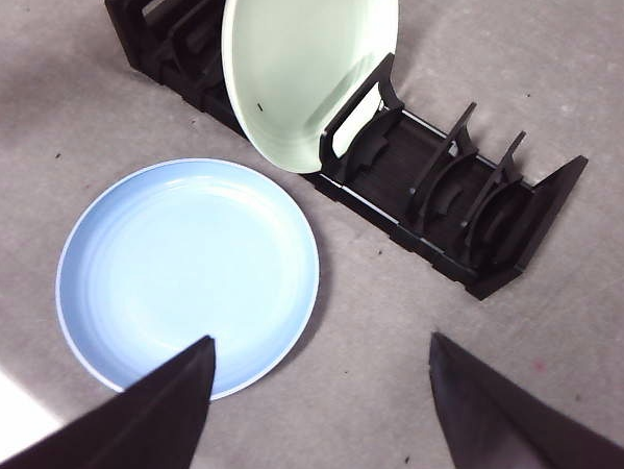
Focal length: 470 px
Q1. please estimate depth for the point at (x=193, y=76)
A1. around 17.0 in

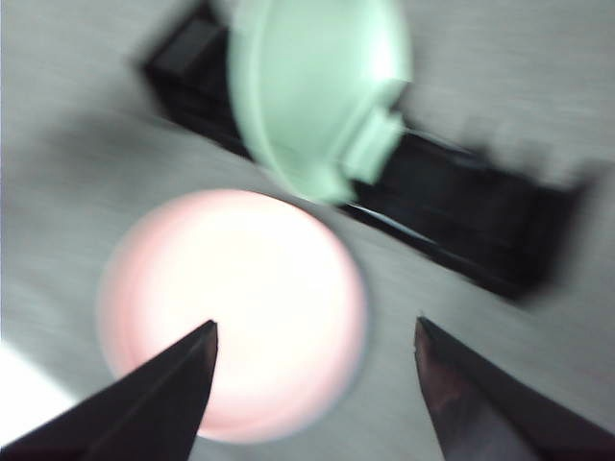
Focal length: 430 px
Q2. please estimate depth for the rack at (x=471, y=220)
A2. around 15.3 in

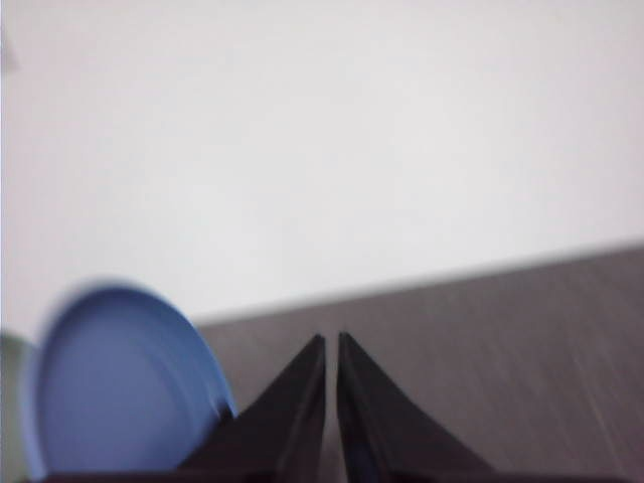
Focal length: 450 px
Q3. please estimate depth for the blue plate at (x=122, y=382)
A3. around 13.1 in

